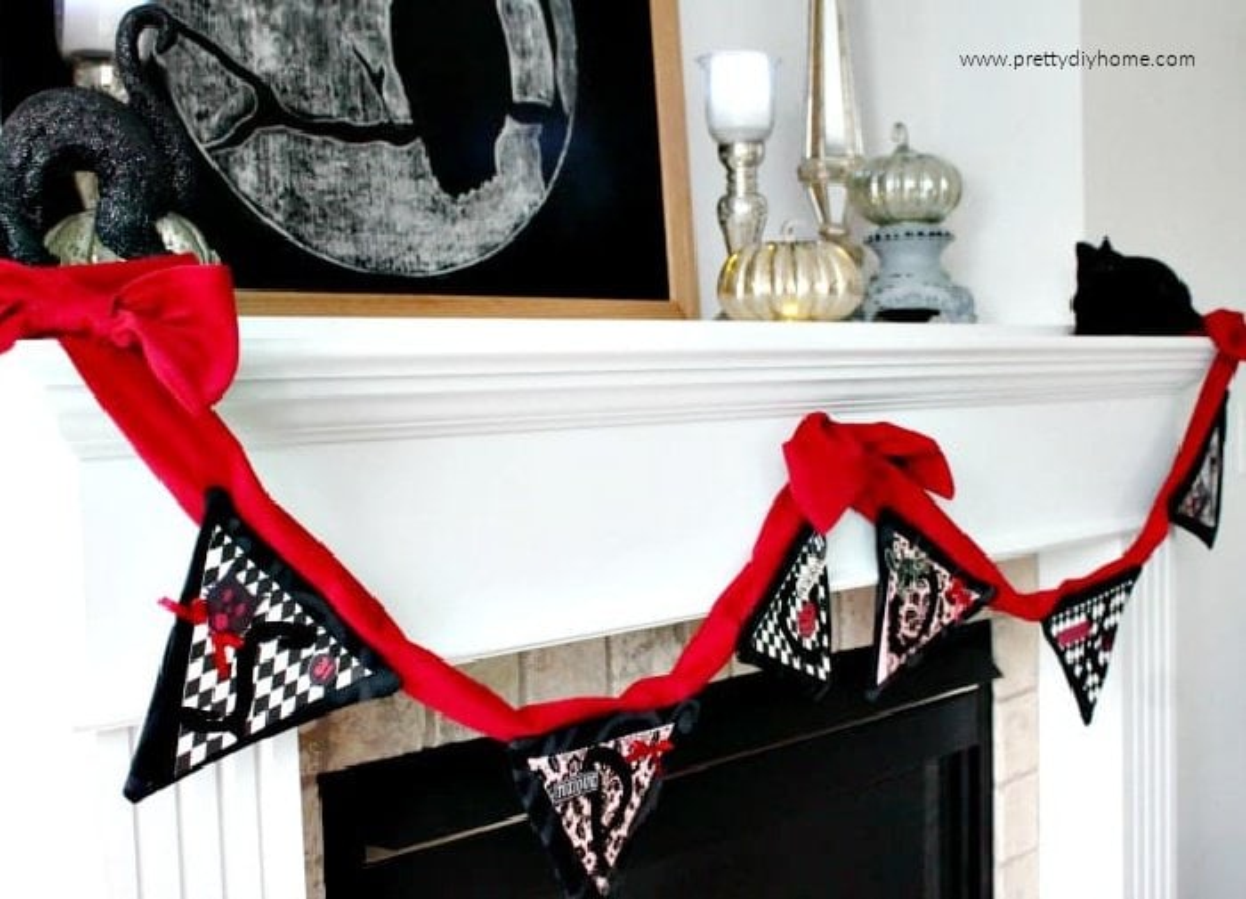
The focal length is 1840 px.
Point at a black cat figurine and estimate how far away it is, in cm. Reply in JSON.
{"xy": [1129, 296], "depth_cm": 218.6}
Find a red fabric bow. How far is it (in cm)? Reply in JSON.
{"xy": [855, 463], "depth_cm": 179.0}
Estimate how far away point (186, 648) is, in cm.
145.6
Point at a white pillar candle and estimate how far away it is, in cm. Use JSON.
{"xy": [739, 95], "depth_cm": 202.4}
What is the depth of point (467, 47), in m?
1.91
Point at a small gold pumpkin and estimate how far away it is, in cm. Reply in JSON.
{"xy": [93, 250], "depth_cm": 158.7}
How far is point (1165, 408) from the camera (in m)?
2.29
